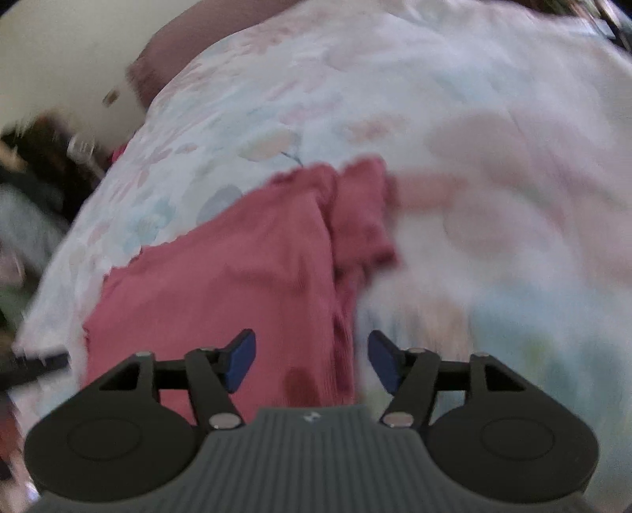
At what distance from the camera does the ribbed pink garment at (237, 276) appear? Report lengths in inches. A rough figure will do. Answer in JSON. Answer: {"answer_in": 10}
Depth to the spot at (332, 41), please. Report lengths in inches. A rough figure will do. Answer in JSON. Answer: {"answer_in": 27}
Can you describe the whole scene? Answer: A pink cloth item, partly folded over, lies on a bed covered in a pale fabric with a pastel floral pattern. A dark two-fingered gripper with blue pads on its tips reaches in from the bottom edge. A mauve cushion or pillow sits at the far end, and there is a blurry pile of assorted items on the left.
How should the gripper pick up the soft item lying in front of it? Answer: Pinch a raised fold gently, then lift.
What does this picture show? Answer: A gripper is positioned over a bed where a pink piece of clothing lies on a floral cover.
